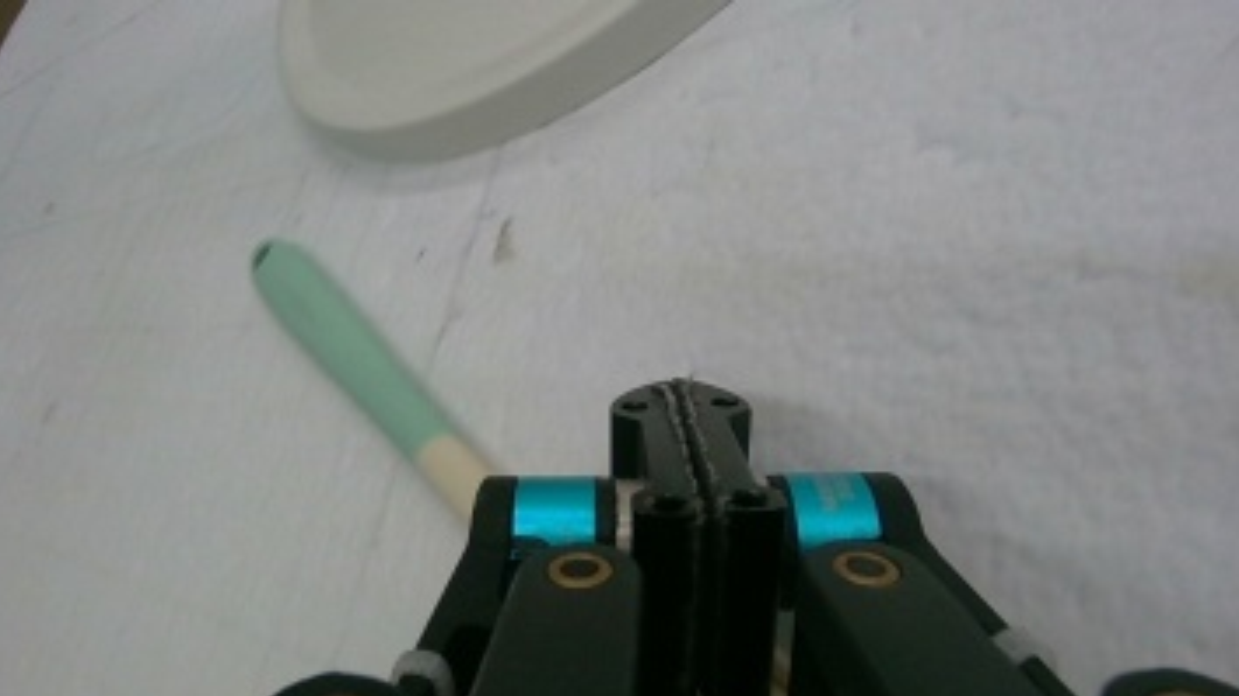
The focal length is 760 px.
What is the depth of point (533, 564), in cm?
6.8
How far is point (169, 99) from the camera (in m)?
0.309
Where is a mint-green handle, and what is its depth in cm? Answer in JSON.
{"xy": [309, 302], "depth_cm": 18.6}
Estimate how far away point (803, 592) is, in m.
0.069
